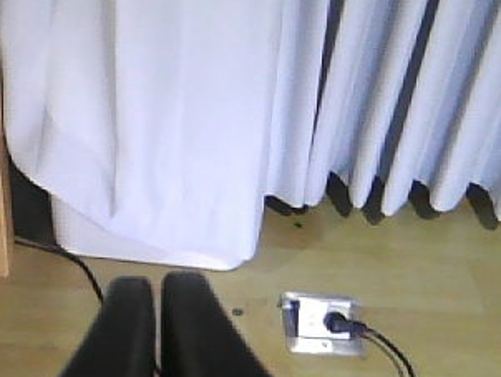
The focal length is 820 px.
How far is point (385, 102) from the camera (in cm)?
139.6
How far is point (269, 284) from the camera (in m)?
1.415
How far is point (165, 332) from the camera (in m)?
0.101
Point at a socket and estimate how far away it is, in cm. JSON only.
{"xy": [304, 311], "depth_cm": 133.0}
